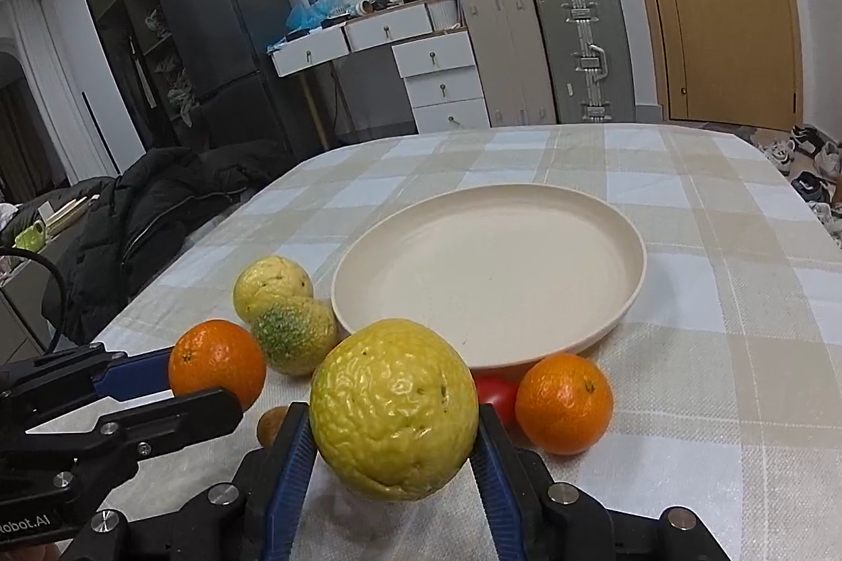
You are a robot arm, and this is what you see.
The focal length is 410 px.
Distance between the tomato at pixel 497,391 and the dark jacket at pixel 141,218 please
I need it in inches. That's roughly 33.8 inches.
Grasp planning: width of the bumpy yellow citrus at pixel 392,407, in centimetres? It's about 4.6 centimetres across.
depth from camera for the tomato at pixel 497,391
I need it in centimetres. Maybe 17.1 centimetres.
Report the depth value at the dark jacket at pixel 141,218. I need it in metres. Around 0.758 metres.
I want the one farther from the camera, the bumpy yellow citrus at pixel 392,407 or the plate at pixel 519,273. The plate, I'd say.
